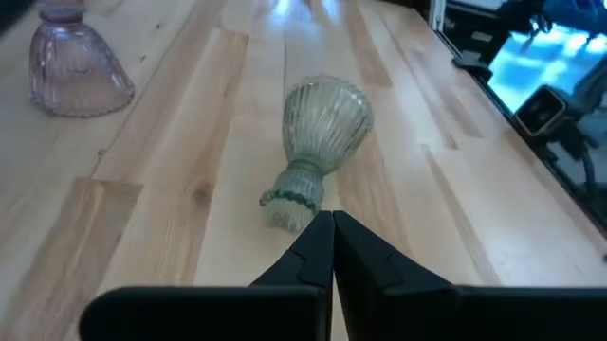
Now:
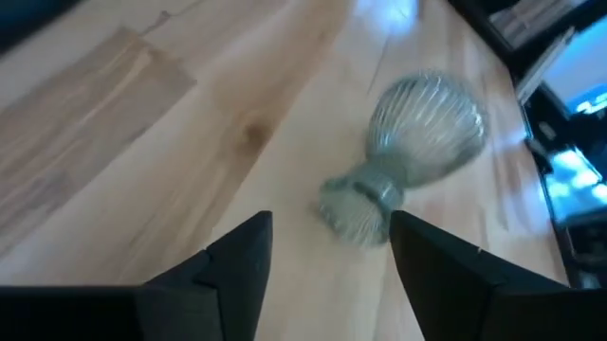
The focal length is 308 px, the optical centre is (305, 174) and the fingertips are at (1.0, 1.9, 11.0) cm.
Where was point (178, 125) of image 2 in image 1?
[142, 221]
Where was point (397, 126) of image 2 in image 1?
[297, 134]
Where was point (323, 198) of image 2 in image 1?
[266, 210]
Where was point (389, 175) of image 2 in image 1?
[303, 175]
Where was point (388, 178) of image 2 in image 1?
[304, 178]
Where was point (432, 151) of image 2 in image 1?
[330, 141]
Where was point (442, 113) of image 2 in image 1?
[324, 107]
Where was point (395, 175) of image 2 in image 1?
[309, 173]
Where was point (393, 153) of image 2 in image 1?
[302, 156]
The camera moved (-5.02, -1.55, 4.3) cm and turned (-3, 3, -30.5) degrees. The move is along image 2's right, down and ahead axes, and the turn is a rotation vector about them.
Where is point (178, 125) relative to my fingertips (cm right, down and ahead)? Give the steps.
In image 1: (142, 221)
Lens distortion: small
With the camera's turn undone = (142, 221) rotated by (3, -3, 30.5) degrees = (124, 110)
Shift in x = 124 - 178 = -54 px
Pixels from centre = 124 - 305 = -181 px
Depth = (focal length * move right - pixels from centre * move ahead) / shift = (308 * (-5.02) - (-181) * 4.3) / (-54) = (-1546.16 - (-778.3)) / (-54) = -767.86 / (-54) = 14.2 cm
Right of the camera = (x - centre x) * depth / focal length = (178 - 305) * 14.2 / 308 = -5.9 cm
Down from the camera = (y - centre y) * depth / focal length = (125 - 174) * 14.2 / 308 = -2.3 cm
Offset = (right, down, depth) - fingertips = (-5.9, -2.3, 14.2) - (1.0, 1.9, 11.0) = (-6.9, -4.2, 3.2) cm
Between the fingers? no
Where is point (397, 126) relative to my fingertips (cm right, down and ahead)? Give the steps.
In image 1: (297, 134)
Lens distortion: small
With the camera's turn undone = (297, 134) rotated by (3, -3, 30.5) degrees = (307, 115)
Shift in x = 307 - 397 = -90 px
Pixels from centre = 307 - 305 = 2 px
Depth = (focal length * move right - pixels from centre * move ahead) / shift = (308 * (-5.02) - 2 * 4.3) / (-90) = (-1546.16 - 8.6) / (-90) = -1554.76 / (-90) = 17.3 cm
Right of the camera = (x - centre x) * depth / focal length = (397 - 305) * 17.3 / 308 = 5.2 cm
Down from the camera = (y - centre y) * depth / focal length = (126 - 174) * 17.3 / 308 = -2.7 cm
Offset = (right, down, depth) - fingertips = (5.2, -2.7, 17.3) - (1.0, 1.9, 11.0) = (4.2, -4.6, 6.3) cm
Between the fingers? no
